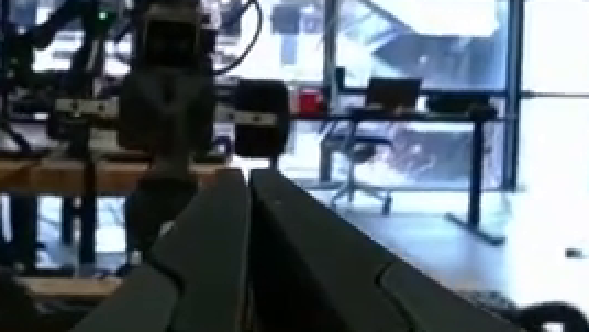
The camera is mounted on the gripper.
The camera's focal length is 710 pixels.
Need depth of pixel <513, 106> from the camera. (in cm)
Somewhere near 498.8 cm.

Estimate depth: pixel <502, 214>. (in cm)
Estimated at 470.2 cm.

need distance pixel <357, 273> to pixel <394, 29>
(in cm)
484.5 cm

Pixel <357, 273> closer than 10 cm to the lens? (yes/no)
Yes.

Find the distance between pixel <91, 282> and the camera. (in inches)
Estimated at 32.9 in.

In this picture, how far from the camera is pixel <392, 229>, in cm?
The camera is 429.2 cm from pixel <392, 229>.

